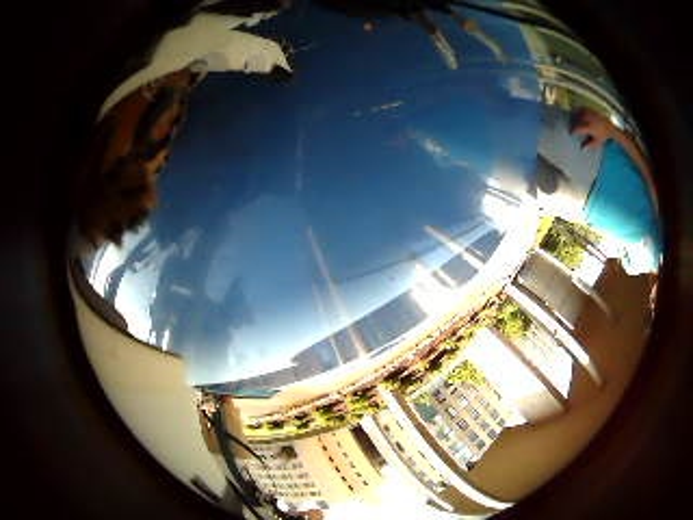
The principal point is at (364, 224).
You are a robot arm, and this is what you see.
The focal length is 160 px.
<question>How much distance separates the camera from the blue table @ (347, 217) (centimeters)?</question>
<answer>around 11.2 cm</answer>
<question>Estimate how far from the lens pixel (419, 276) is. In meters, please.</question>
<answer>around 0.208 m</answer>
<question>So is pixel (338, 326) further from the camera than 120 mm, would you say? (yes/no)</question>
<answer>yes</answer>
